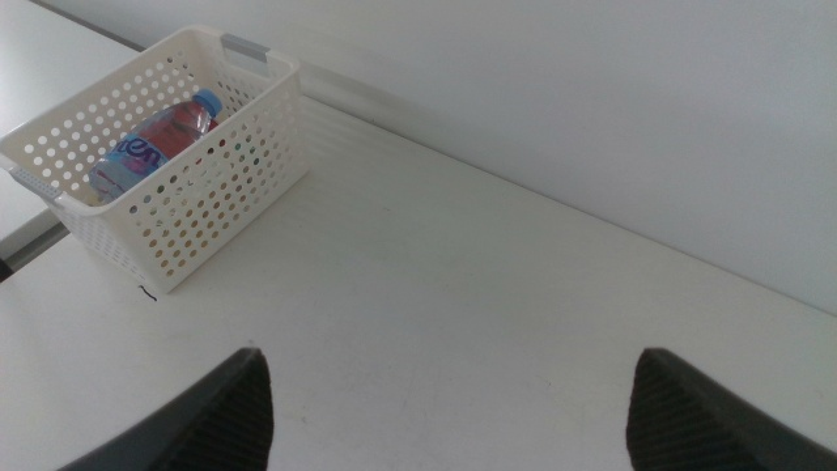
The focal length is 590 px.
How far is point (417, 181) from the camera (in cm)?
72.1
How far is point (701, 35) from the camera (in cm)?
47.5
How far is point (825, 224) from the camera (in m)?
0.521
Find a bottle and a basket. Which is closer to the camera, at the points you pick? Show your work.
Bottle: at (178, 124), depth ≈ 63.2 cm
Basket: at (166, 224), depth ≈ 56.8 cm
Depths: 56.8 < 63.2
Closer to the camera: basket
